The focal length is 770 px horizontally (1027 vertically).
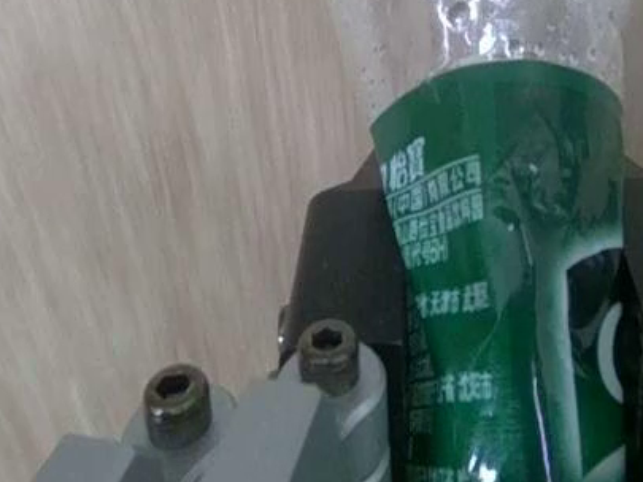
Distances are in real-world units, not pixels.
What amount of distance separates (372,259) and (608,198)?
33 millimetres

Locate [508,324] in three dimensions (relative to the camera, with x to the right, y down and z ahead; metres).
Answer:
(0.024, 0.008, 0.095)

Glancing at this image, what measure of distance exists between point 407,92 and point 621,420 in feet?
0.14

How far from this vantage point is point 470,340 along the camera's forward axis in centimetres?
9.7

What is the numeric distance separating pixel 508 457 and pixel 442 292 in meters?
0.02

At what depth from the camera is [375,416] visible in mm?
91

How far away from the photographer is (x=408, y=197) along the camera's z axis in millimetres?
105

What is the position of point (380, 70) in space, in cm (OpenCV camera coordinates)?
(0.9, -1.9, 11.3)

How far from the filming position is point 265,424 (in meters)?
0.08

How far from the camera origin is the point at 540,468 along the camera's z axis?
94mm

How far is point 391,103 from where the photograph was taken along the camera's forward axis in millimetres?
110

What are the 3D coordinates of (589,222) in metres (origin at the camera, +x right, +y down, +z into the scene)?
(0.035, -0.002, 0.098)

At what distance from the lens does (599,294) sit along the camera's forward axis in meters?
0.10

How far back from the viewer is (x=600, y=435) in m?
0.10

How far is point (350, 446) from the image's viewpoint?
8.9 cm
